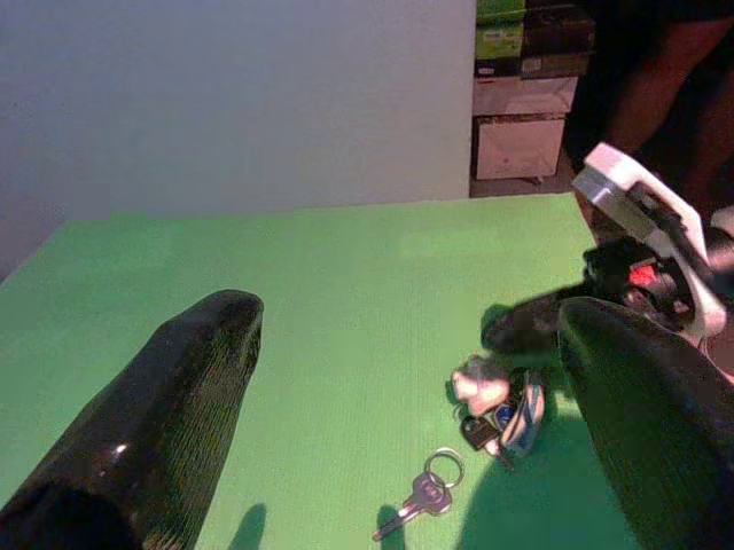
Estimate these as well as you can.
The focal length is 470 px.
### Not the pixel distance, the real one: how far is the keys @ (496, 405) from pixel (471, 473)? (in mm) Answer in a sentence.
Measured point to point, the keys @ (496, 405) and pixel (471, 473) are 50 mm apart.

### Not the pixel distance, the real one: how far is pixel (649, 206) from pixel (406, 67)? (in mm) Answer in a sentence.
Measured point to point, pixel (649, 206) and pixel (406, 67) are 267 mm apart.

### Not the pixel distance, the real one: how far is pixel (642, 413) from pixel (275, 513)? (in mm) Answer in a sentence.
Measured point to point, pixel (642, 413) and pixel (275, 513) are 257 mm apart.

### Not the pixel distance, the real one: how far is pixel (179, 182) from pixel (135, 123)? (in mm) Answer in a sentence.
Measured point to point, pixel (179, 182) and pixel (135, 123) are 73 mm apart.

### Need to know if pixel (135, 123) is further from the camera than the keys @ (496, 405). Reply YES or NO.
YES

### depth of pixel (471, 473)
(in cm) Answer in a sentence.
Measured from the camera, pixel (471, 473) is 28 cm away.

